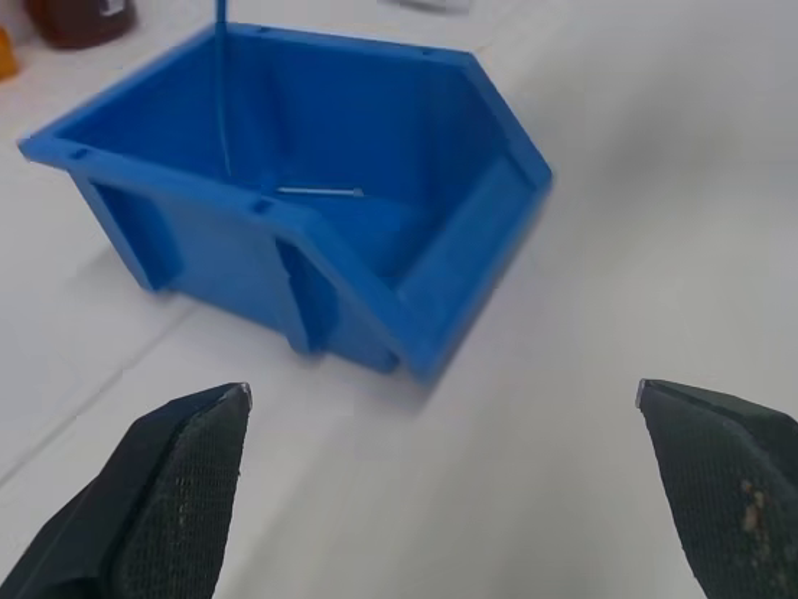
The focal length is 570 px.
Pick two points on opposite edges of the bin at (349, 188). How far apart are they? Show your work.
Actual span ~ 19.0 cm
Opposite edges: (104, 89), (512, 254)
Span in the image = sqrt((512 - 104)**2 + (254 - 89)**2) = 440 px
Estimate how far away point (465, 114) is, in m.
0.246
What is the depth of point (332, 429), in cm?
22.7
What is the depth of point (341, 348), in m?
0.236
